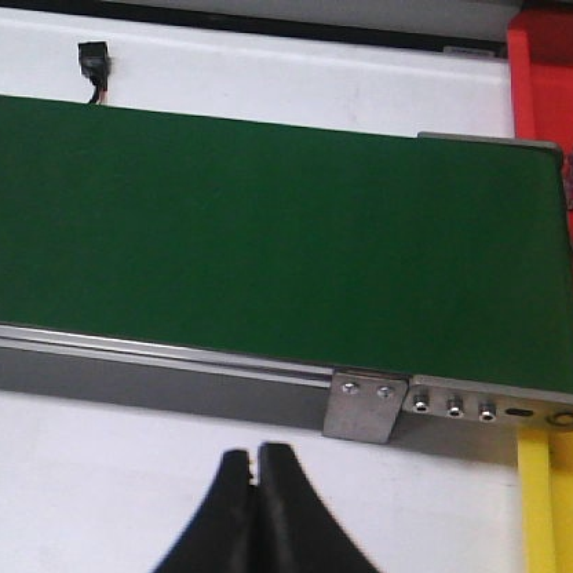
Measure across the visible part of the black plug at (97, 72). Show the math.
Real span ≈ 4.2 cm
Opposite edges: (90, 42), (103, 96)
Apparent span = √((103 − 90)² + (96 − 42)²) = 56 px
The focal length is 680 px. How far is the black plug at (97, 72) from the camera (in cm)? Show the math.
Distance from the camera = focal length × real span ÷ apparent span = 680 × 4.2 ÷ 56 = 51.0 cm
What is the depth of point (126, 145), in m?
0.371
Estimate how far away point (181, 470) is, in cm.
34.7
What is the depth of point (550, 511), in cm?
30.5
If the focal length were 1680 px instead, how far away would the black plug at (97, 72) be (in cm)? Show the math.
Distance from the camera = focal length × real span ÷ apparent span = 1680 × 4.2 ÷ 56 = 126.0 cm
